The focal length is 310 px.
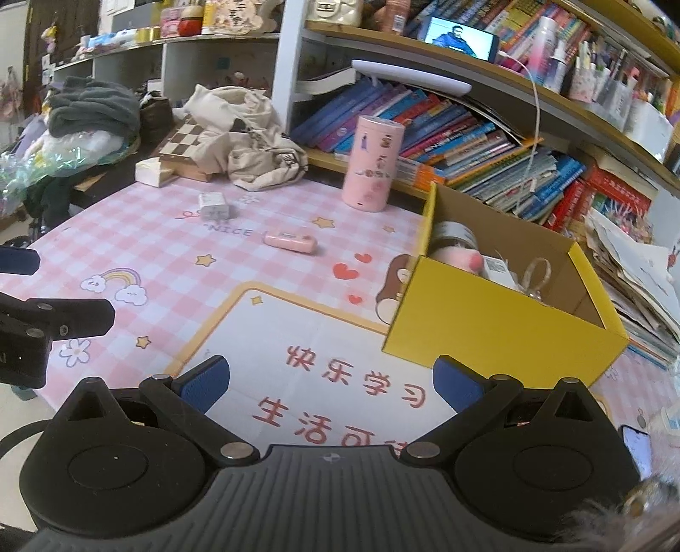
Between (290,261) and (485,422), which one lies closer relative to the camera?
(485,422)

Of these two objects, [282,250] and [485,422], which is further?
[282,250]

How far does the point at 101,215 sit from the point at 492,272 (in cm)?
59.9

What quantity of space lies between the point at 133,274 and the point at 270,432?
253mm

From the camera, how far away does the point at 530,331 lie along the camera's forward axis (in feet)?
0.78

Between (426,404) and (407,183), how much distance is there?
1.505 ft

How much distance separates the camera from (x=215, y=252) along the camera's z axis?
0.40 meters

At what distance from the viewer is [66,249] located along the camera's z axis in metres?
0.34

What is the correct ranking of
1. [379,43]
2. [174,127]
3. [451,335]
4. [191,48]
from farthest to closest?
[191,48]
[174,127]
[379,43]
[451,335]

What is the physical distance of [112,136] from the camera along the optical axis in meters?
0.48

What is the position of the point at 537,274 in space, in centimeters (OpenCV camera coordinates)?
(31.3, -1.3, 40.3)

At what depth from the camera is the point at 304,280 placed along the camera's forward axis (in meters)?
0.38

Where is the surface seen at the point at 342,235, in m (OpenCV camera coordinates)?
(0.021, -0.073, 0.480)

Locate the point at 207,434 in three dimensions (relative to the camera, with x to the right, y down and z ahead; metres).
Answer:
(-0.026, 0.033, 0.059)

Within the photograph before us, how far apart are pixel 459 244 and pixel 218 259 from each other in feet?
0.98

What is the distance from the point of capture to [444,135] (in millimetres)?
572

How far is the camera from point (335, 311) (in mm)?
350

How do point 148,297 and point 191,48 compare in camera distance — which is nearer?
point 148,297

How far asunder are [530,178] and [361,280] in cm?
47.0

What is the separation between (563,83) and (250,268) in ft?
2.24

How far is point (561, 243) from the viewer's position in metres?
0.37

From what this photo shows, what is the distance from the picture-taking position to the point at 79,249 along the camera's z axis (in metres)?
0.35

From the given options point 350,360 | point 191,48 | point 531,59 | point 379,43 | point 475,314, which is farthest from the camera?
point 191,48
